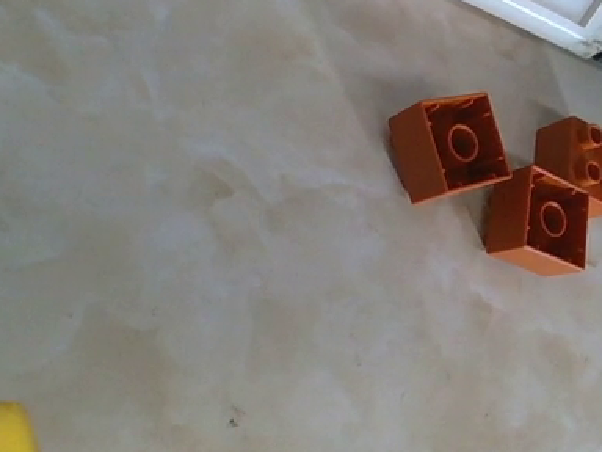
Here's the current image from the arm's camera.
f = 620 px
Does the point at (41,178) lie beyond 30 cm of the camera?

no

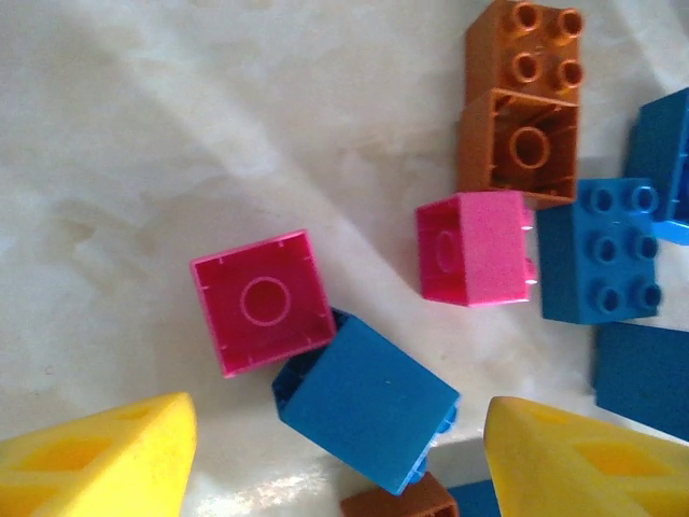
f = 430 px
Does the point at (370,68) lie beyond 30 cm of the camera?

no

